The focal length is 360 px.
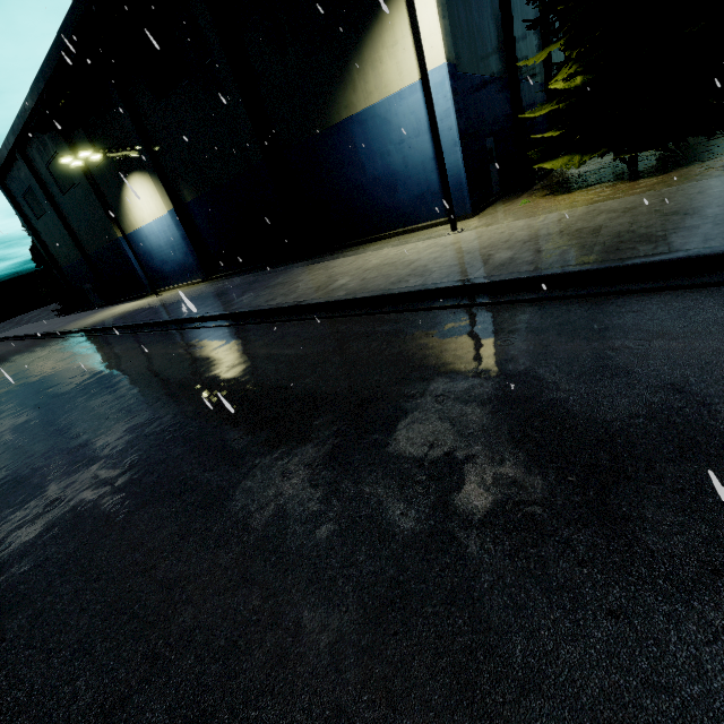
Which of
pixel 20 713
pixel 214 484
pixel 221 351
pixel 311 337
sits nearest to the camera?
pixel 20 713

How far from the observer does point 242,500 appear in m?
3.49

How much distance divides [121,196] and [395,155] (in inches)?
965

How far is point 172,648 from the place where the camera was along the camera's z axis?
2373 mm

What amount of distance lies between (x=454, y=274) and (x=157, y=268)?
31.2 meters

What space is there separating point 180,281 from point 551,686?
3356 cm

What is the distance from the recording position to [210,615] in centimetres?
250

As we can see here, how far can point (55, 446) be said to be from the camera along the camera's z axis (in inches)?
249

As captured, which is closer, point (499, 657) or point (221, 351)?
point (499, 657)

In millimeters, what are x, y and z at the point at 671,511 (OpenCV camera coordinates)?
(1861, 902, 2178)

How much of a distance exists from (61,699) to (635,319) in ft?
19.8

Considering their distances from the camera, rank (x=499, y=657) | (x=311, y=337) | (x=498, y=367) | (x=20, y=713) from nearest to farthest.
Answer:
(x=499, y=657) < (x=20, y=713) < (x=498, y=367) < (x=311, y=337)

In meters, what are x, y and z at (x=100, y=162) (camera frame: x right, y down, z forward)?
(-20.05, -15.29, 27.72)

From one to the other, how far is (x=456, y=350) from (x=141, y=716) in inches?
173

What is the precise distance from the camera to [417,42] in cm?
1048

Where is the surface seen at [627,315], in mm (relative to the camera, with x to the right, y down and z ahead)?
(3203, -567, 4371)

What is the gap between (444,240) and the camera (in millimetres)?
11078

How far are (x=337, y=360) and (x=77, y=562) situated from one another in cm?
388

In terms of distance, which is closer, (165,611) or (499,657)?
(499,657)

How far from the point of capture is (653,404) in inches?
117

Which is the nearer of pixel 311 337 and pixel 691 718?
pixel 691 718

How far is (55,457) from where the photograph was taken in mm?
5859

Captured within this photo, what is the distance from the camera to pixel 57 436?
6.77 meters
